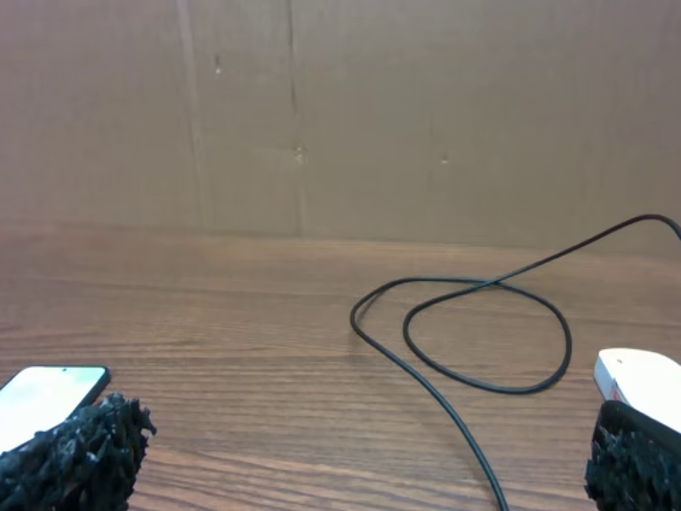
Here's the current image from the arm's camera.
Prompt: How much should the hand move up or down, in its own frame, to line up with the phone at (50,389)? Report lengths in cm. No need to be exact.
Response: 17 centimetres down.

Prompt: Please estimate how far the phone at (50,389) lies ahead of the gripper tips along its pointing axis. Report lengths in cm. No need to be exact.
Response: ~21 centimetres.

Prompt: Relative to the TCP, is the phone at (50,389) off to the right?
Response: No.

